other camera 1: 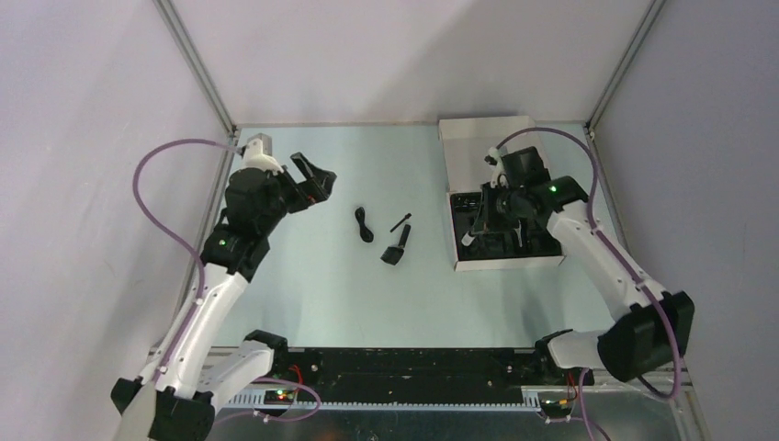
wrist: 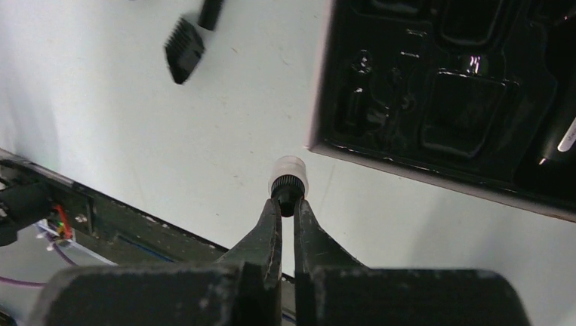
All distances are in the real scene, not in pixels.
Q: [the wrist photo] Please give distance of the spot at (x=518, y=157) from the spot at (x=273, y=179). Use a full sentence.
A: A string stretched from the spot at (x=518, y=157) to the spot at (x=273, y=179) would measure 17.0 cm.
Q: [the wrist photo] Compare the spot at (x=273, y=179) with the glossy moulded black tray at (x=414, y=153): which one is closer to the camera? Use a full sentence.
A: Of the spot at (x=273, y=179) and the glossy moulded black tray at (x=414, y=153), the lower depth value goes to the spot at (x=273, y=179).
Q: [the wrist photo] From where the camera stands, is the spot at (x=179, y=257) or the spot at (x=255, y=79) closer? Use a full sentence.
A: In the depth comparison of the spot at (x=179, y=257) and the spot at (x=255, y=79), the closer one is the spot at (x=255, y=79).
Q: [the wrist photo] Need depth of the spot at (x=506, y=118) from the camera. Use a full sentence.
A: Relative to the camera, the spot at (x=506, y=118) sits at a depth of 20.8 cm.
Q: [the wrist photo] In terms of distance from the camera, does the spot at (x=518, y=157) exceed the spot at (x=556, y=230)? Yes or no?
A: No.
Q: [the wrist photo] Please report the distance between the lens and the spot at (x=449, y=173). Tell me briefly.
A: The spot at (x=449, y=173) is at a depth of 23.1 cm.
